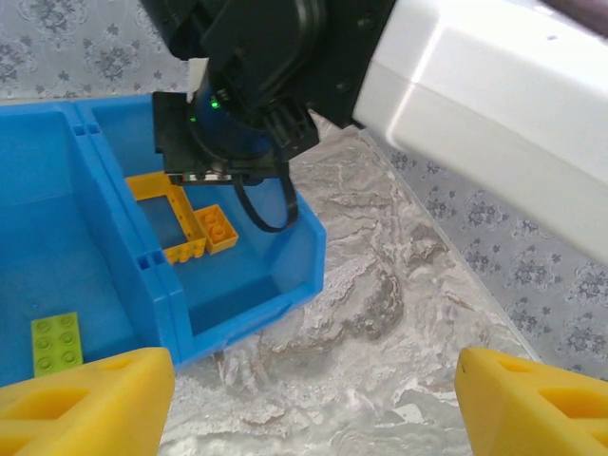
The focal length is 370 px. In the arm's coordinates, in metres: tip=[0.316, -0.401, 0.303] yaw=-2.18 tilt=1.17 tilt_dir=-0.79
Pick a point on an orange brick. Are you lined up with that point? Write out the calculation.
Orange brick: pixel (217, 229)
Going straight down, the gripper lands: below the picture
Offset right in the picture ≈ -0.011 m
Offset up in the picture ≈ 0.226 m
Picture right, in the arm's axes = (cos(yaw), sin(yaw)) = (cos(-2.18), sin(-2.18)) = (-0.572, -0.820)
Picture up, in the arm's axes = (-sin(yaw), cos(yaw)) = (0.820, -0.572)
Move = offset right · picture right + offset up · picture up = -0.011 · (-0.572, -0.820) + 0.226 · (0.820, -0.572) = (0.192, -0.120) m
Target = tip + move = (0.316, -0.401) + (0.192, -0.120) = (0.508, -0.521) m
Length of the move = √(0.192² + (-0.120)²) = 0.226 m
Lined up (within 0.02 m)? 0.226 ≥ 0.02, so no
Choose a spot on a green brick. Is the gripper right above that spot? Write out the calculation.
Green brick: pixel (56, 343)
Going straight down, the gripper lands: below the picture
Offset right in the picture ≈ -0.115 m
Offset up in the picture ≈ 0.082 m
Picture right, in the arm's axes = (cos(yaw), sin(yaw)) = (cos(-2.18), sin(-2.18)) = (-0.572, -0.820)
Picture up, in the arm's axes = (-sin(yaw), cos(yaw)) = (0.820, -0.572)
Move = offset right · picture right + offset up · picture up = -0.115 · (-0.572, -0.820) + 0.082 · (0.820, -0.572) = (0.133, 0.047) m
Target = tip + move = (0.316, -0.401) + (0.133, 0.047) = (0.449, -0.354) m
Length of the move = √(0.133² + 0.047²) = 0.141 m
Lined up (within 0.02 m)? 0.141 ≥ 0.02, so no
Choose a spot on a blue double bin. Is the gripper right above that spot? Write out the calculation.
Blue double bin: pixel (257, 286)
Going straight down, the gripper lands: below the picture
Offset right in the picture ≈ 0.046 m
Offset up in the picture ≈ 0.180 m
Picture right, in the arm's axes = (cos(yaw), sin(yaw)) = (cos(-2.18), sin(-2.18)) = (-0.572, -0.820)
Picture up, in the arm's axes = (-sin(yaw), cos(yaw)) = (0.820, -0.572)
Move = offset right · picture right + offset up · picture up = 0.046 · (-0.572, -0.820) + 0.180 · (0.820, -0.572) = (0.121, -0.141) m
Target = tip + move = (0.316, -0.401) + (0.121, -0.141) = (0.437, -0.542) m
Length of the move = √(0.121² + (-0.141)²) = 0.186 m
Lined up (within 0.02 m)? 0.186 ≥ 0.02, so no
